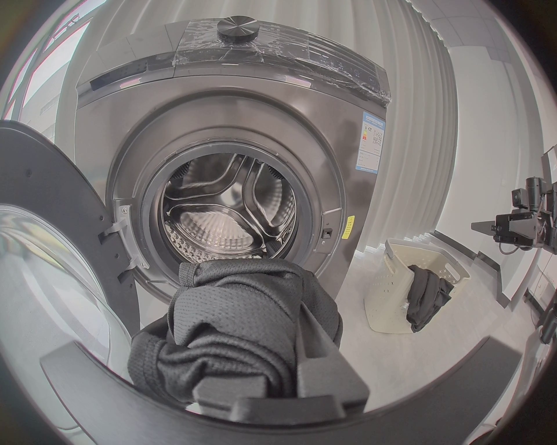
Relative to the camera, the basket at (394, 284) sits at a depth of 0.43 m.
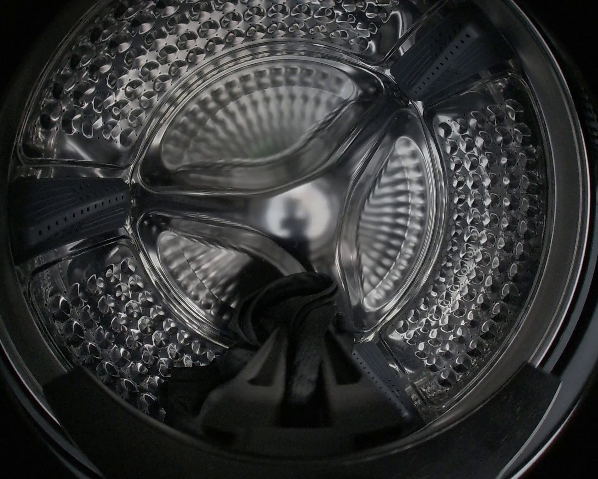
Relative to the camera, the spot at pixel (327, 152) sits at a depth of 0.17 m.
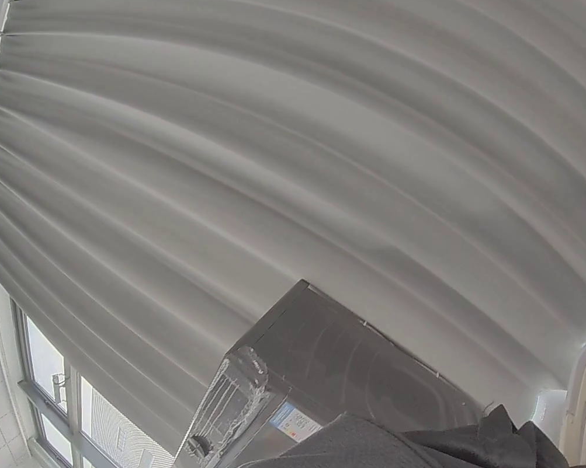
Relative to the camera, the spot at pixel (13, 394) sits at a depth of 2.01 m.
